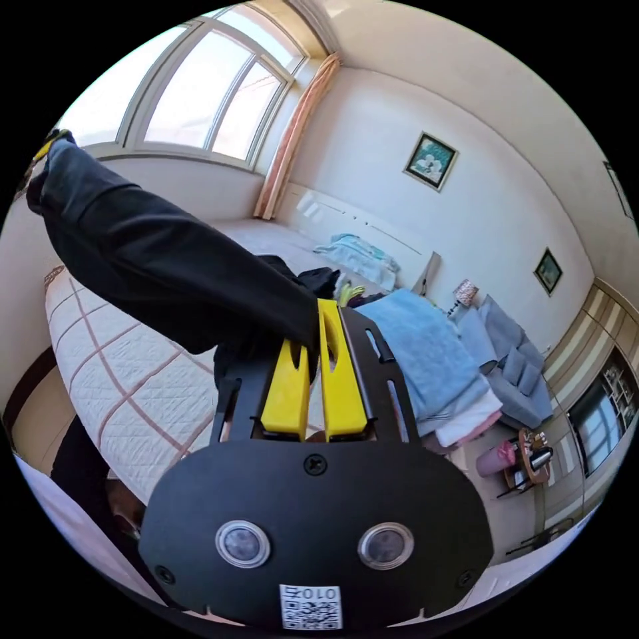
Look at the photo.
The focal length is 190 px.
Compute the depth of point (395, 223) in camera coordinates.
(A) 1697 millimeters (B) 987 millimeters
A
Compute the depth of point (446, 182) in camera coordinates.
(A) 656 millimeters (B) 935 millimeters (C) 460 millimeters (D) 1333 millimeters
D
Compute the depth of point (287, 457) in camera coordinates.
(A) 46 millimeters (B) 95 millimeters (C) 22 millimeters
A
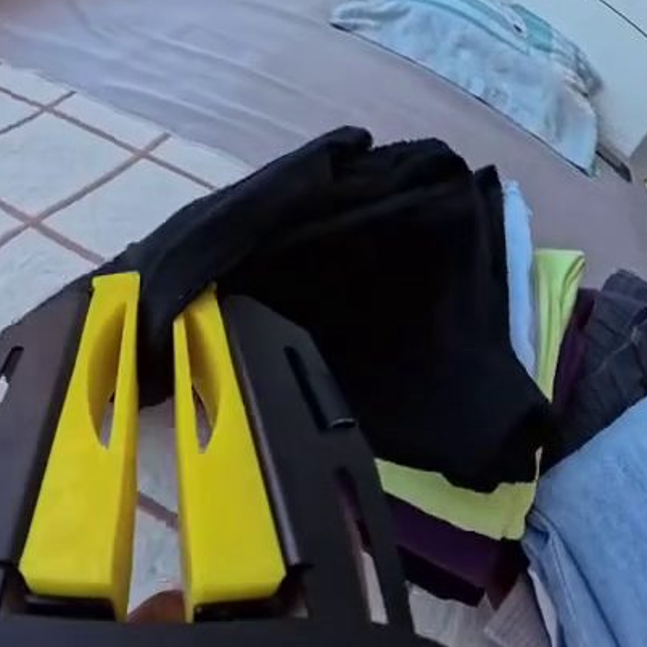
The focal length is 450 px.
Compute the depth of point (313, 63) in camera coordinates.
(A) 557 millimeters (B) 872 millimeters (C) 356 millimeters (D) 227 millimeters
B
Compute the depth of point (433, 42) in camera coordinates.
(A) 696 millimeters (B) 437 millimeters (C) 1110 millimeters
C
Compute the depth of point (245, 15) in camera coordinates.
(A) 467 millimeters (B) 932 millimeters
B
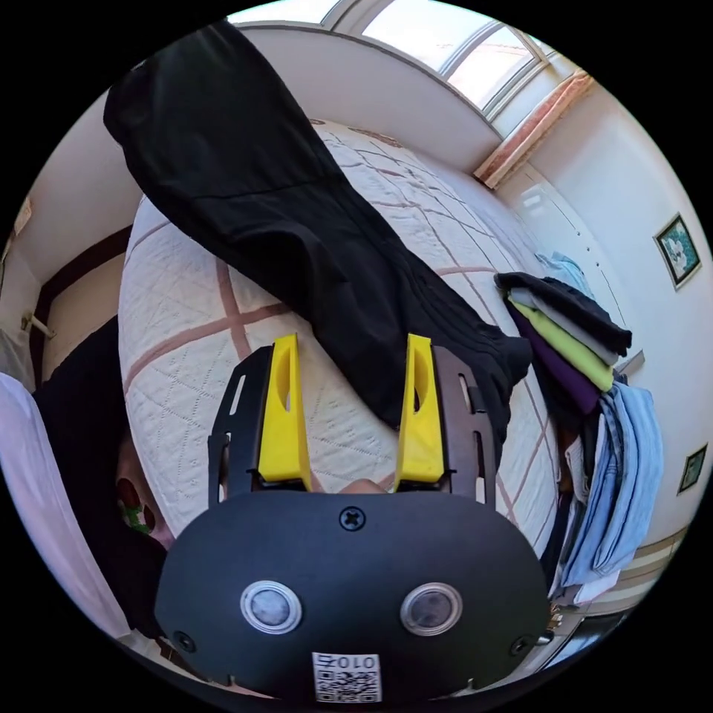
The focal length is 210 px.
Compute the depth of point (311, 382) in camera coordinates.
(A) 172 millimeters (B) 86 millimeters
A
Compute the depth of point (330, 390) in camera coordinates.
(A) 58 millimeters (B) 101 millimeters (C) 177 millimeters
C
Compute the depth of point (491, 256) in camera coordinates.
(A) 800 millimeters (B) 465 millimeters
B
